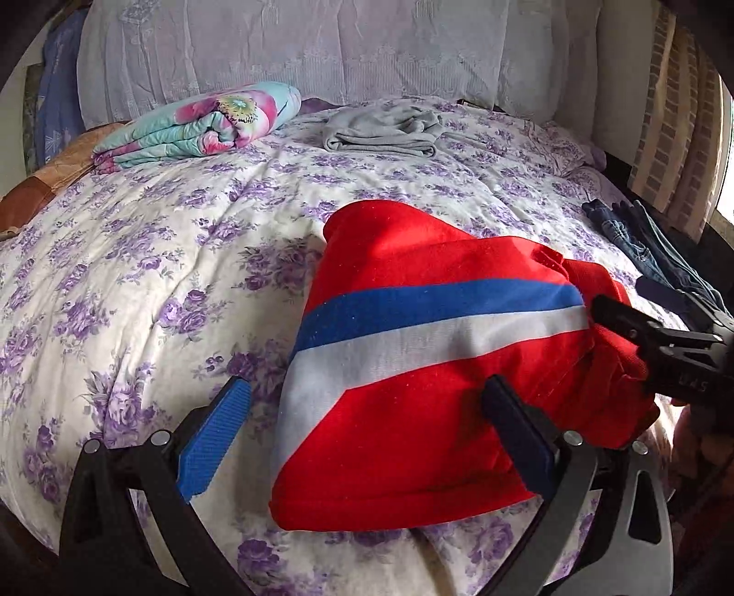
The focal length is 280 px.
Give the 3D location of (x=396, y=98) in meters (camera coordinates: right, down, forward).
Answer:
(0.089, -0.572, 0.643)

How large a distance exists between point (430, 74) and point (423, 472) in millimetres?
885

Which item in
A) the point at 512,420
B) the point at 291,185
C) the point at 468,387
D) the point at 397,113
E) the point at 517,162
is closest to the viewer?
the point at 512,420

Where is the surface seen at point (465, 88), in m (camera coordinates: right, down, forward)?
(0.293, -0.619, 0.610)

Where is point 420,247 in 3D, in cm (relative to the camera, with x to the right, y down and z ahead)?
(2.9, -2.8, 14.3)

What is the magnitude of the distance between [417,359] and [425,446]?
0.112 feet

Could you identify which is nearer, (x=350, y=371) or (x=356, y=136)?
(x=350, y=371)

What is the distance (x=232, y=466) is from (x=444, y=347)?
10.4 cm

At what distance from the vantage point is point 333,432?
0.09m

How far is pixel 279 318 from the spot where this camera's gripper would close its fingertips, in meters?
0.07

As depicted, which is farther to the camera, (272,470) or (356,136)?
(356,136)

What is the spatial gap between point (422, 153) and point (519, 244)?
426mm

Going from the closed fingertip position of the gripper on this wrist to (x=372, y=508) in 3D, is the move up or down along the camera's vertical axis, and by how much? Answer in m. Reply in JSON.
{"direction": "down", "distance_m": 0.033}

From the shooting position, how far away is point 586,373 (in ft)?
0.36

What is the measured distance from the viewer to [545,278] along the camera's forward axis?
0.456 feet

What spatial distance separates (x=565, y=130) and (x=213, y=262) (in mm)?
1018

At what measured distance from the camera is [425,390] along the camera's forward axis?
0.10 metres

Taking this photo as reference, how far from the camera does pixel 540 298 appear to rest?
13.1cm

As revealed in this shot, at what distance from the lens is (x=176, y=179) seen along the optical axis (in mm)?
309

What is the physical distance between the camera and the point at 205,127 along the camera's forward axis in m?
0.38

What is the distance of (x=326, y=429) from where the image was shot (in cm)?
9.3

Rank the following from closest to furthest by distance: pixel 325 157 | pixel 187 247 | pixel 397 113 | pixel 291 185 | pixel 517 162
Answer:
pixel 187 247 < pixel 291 185 < pixel 325 157 < pixel 397 113 < pixel 517 162

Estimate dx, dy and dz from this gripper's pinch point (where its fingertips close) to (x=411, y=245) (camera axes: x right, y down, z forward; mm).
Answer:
(24, -64, 13)

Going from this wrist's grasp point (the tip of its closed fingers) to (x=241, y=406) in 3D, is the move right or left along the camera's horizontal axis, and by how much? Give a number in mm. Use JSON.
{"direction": "left", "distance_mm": 51}

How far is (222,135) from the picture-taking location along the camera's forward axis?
395mm

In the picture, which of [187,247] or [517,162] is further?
[517,162]

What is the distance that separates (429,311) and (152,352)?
15.2 cm
